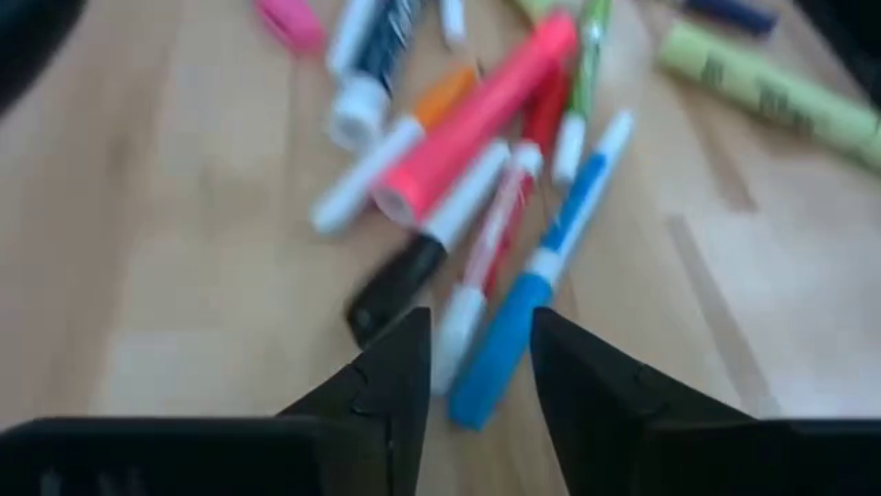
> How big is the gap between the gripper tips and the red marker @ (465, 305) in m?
0.018m
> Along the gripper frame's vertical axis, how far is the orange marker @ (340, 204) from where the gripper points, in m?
up by 0.023m
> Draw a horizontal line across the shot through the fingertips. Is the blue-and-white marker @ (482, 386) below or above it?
below
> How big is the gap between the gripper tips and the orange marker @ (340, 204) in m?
0.059m
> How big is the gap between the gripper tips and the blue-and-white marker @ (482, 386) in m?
0.018m
